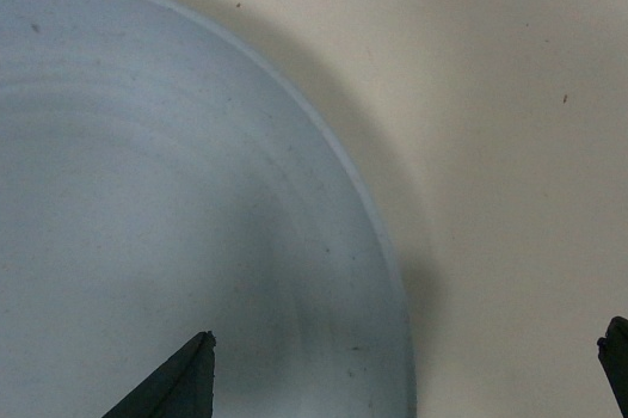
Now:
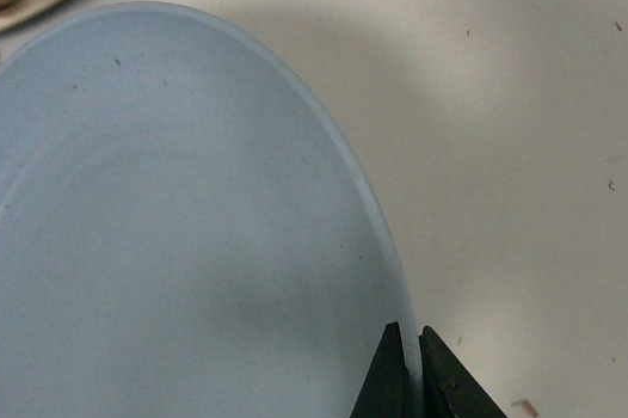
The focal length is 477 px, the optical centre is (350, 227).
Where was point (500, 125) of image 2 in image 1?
[568, 213]
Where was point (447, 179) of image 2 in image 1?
[499, 277]
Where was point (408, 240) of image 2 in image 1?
[447, 355]
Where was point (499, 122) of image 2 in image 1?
[567, 208]
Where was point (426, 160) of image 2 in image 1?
[474, 249]
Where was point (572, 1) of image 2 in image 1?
out of view
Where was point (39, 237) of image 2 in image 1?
out of view
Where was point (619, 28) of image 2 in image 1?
out of view
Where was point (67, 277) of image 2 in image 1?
out of view
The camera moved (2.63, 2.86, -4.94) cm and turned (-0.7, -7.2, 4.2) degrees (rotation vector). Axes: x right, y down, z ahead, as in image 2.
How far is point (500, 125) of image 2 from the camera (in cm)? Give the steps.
Same point in image 1: (568, 213)
Lens distortion: small
Without the rotation = (568, 213) rotated by (0.7, 7.2, -4.2) degrees = (643, 187)
Shift in x = 643 - 500 = 143 px
Pixels from centre = 643 - 350 = 293 px
Depth = (focal length × move right - pixels from centre × move ahead) / shift = (477 × 2.63 - 293 × (-4.94)) / 143 = (1254.51 - (-1447.42)) / 143 = 2701.93 / 143 = 18.9 cm
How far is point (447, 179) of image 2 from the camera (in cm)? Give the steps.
Same point in image 1: (499, 277)
Lens distortion: small
Without the rotation = (499, 277) rotated by (0.7, 7.2, -4.2) degrees = (571, 260)
Shift in x = 571 - 447 = 124 px
Pixels from centre = 571 - 350 = 221 px
Depth = (focal length × move right - pixels from centre × move ahead) / shift = (477 × 2.63 - 221 × (-4.94)) / 124 = (1254.51 - (-1091.74)) / 124 = 2346.25 / 124 = 18.9 cm
